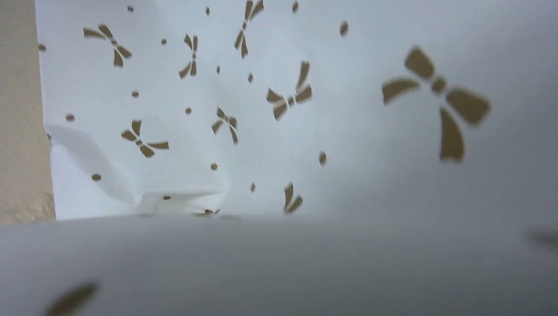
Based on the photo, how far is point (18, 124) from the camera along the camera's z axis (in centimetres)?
20.4

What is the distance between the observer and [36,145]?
0.200 metres

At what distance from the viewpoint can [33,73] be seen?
0.202 m

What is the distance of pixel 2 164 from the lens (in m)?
0.207

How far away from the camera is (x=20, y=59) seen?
20.5 centimetres

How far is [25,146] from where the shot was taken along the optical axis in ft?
0.664
